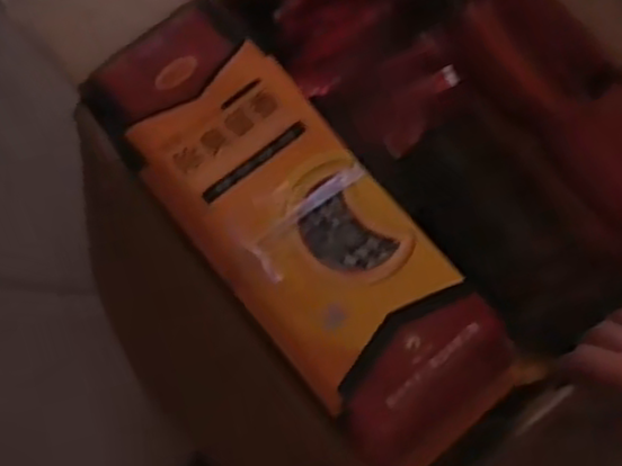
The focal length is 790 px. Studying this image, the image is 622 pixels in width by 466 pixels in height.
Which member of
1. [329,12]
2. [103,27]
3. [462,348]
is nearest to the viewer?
[462,348]

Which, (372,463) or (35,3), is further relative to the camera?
(35,3)

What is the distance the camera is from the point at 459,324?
1.586ft

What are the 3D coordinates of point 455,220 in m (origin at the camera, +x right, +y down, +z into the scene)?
(0.113, -0.010, 0.618)

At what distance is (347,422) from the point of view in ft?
1.603

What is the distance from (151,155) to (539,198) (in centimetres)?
28.7

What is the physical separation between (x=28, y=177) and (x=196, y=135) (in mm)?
545

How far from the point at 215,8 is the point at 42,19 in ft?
0.562

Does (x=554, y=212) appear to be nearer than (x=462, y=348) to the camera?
No

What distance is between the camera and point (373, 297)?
485mm

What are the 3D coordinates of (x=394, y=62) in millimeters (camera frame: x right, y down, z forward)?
(60, -123, 567)

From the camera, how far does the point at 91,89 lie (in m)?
0.541

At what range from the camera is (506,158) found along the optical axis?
59.3 cm

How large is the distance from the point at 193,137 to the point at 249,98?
0.150ft

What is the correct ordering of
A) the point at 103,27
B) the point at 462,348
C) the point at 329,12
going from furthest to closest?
the point at 103,27, the point at 329,12, the point at 462,348

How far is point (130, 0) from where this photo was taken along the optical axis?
612mm

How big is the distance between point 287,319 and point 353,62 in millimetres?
194

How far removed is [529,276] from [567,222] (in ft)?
0.168

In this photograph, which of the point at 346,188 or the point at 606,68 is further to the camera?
the point at 606,68

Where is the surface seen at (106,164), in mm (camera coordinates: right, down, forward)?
(-145, -48, 555)

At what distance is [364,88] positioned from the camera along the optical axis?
56.3 centimetres

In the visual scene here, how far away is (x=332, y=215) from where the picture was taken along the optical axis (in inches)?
19.70

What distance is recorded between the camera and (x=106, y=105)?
54.0 centimetres
